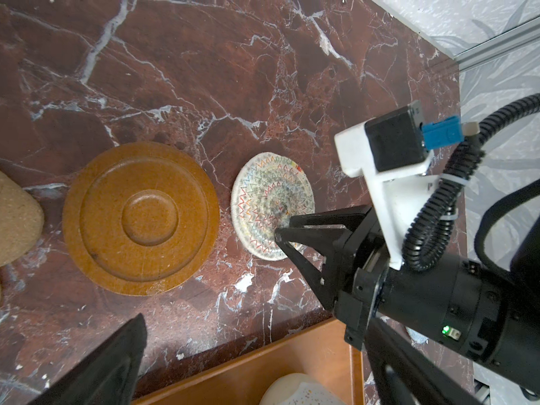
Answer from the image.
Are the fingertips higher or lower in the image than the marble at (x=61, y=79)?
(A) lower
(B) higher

A

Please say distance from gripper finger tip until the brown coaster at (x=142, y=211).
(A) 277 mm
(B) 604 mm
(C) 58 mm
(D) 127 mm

D

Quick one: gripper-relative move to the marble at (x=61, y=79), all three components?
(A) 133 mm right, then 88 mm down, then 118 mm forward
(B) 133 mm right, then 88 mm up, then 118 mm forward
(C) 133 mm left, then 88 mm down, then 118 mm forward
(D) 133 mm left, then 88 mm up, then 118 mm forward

D

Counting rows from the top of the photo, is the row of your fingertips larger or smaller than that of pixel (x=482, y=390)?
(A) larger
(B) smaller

B

